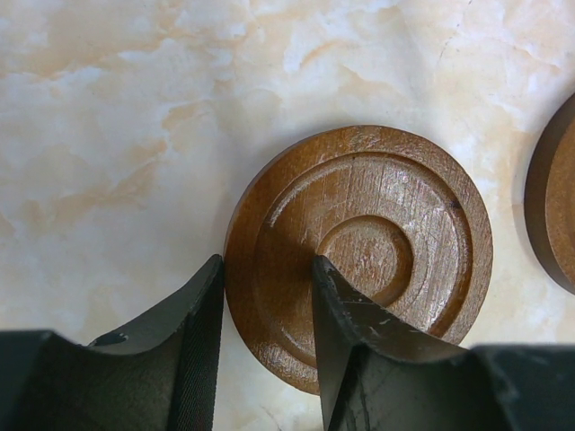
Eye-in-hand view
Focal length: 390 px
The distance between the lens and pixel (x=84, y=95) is 135 mm.
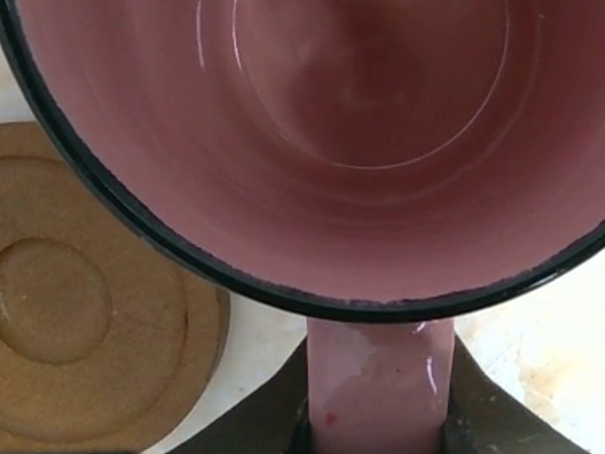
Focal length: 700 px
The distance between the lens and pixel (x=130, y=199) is 82 mm.
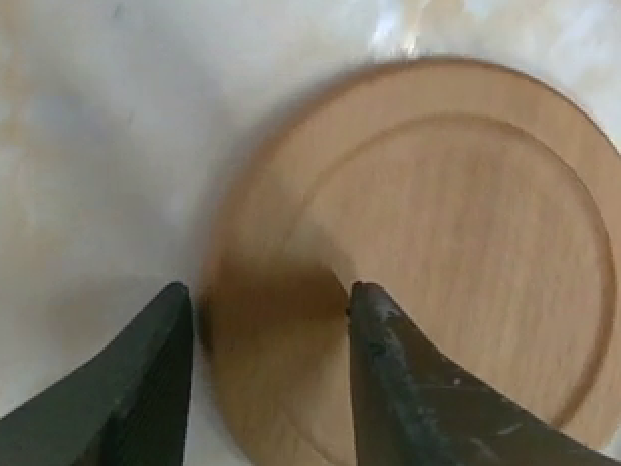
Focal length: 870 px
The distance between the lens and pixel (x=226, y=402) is 155 mm.
